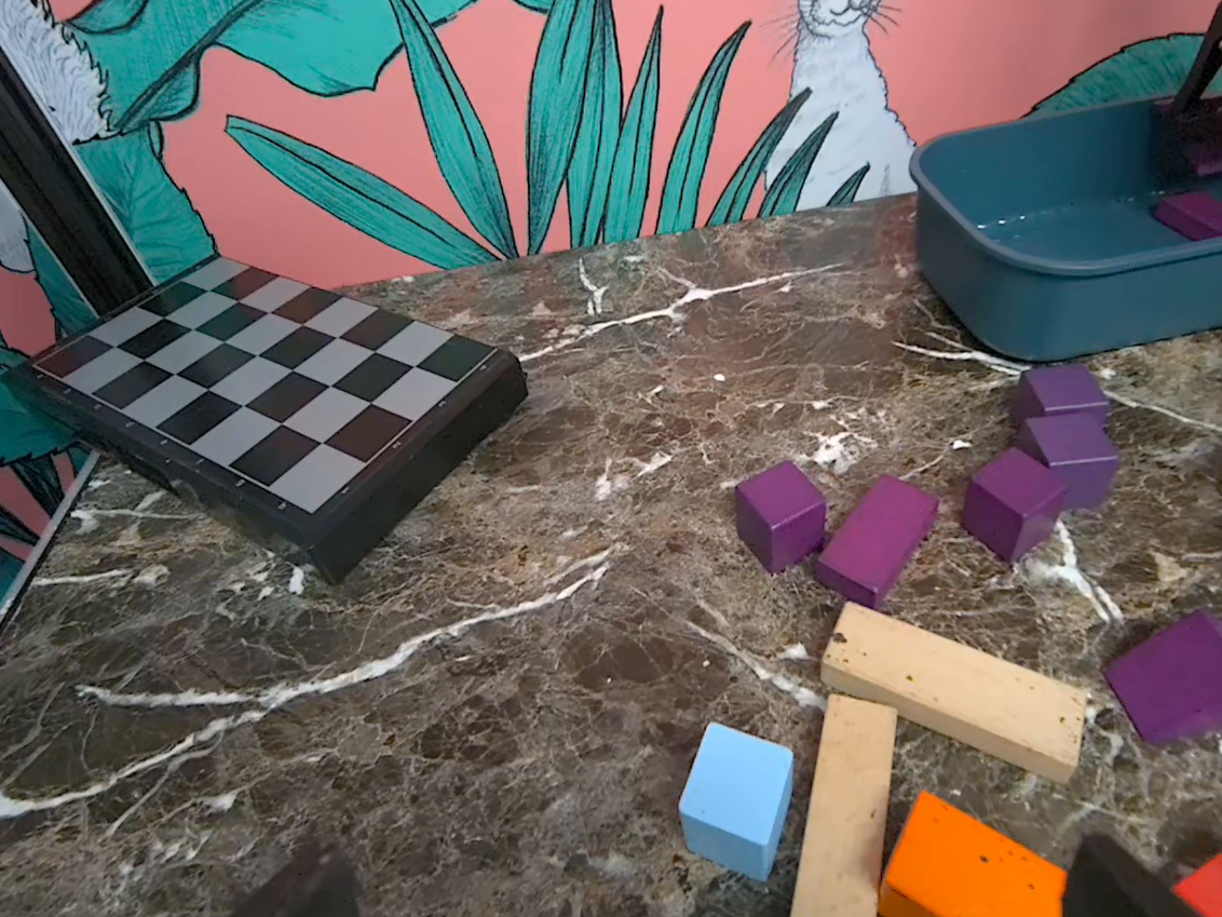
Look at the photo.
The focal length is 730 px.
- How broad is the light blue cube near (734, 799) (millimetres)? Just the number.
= 32
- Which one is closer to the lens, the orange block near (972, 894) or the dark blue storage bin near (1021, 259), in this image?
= orange block
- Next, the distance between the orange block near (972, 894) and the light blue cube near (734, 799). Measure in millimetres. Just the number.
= 70
